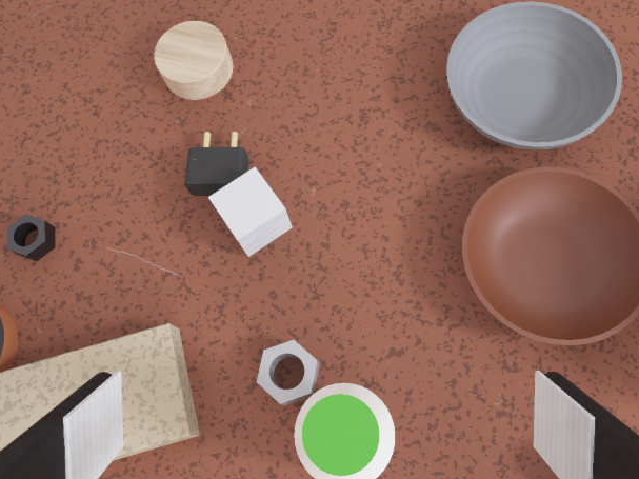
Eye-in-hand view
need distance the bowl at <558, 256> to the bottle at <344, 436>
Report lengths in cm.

20.2 cm

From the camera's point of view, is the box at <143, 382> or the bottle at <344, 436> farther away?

The box

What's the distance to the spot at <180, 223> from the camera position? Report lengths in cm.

39.0 cm

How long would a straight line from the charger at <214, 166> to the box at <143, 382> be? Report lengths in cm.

14.0 cm

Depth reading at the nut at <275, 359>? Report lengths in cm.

34.2 cm

